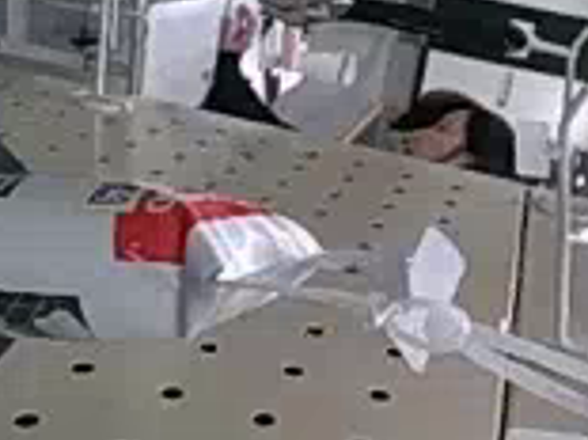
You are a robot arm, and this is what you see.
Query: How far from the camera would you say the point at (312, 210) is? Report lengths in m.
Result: 0.409 meters.
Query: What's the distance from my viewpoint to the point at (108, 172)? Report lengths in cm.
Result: 41.5 centimeters.
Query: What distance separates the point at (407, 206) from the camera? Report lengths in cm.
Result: 43.4 centimeters.
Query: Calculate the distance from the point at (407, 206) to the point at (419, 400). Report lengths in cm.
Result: 18.2 centimeters.
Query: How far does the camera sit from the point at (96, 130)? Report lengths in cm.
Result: 47.5 centimeters.
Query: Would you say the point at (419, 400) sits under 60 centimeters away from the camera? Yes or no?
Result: Yes.
